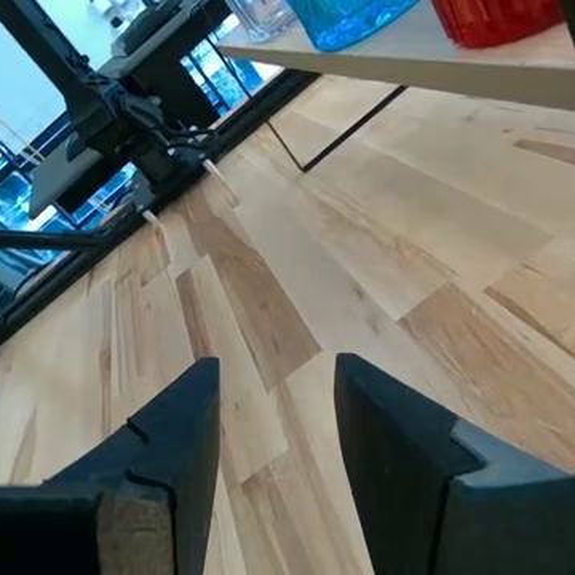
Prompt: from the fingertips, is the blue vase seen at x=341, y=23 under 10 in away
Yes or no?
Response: yes

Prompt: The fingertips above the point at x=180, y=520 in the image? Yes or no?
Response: yes

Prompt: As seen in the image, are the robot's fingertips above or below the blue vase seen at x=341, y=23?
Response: below

